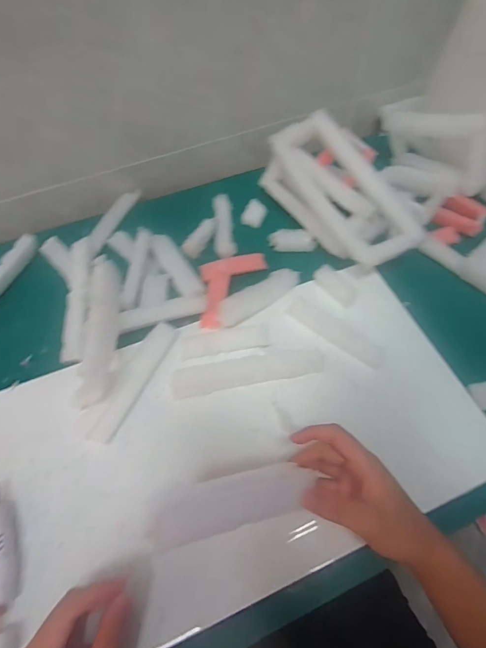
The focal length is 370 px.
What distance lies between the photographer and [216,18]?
0.498m

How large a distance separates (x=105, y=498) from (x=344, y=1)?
752mm

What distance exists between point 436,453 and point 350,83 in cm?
63.2

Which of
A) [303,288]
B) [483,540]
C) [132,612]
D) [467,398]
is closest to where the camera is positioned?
[132,612]

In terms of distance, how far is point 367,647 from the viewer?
43.3 cm

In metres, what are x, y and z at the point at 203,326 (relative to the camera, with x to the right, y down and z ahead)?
(-0.051, 0.002, 0.485)

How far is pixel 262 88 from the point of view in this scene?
602 mm

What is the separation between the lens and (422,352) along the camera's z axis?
43.9cm

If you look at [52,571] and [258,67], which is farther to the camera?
[258,67]

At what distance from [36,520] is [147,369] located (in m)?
0.180

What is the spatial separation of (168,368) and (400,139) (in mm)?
554

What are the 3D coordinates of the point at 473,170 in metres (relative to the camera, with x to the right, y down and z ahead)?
(0.343, -0.229, 0.516)

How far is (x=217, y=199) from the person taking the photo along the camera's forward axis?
23.43 inches

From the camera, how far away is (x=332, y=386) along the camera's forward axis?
0.444m

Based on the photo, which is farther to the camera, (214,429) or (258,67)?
(258,67)

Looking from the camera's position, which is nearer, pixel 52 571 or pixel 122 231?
pixel 52 571

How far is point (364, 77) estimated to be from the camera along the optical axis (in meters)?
0.635

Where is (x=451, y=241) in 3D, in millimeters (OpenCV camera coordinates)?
(326, -130, 550)

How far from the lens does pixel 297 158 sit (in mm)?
526

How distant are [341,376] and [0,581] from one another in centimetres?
38.3

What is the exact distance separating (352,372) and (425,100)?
469 millimetres

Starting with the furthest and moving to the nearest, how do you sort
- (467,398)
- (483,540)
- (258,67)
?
(483,540) → (258,67) → (467,398)

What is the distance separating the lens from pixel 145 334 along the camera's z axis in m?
0.469
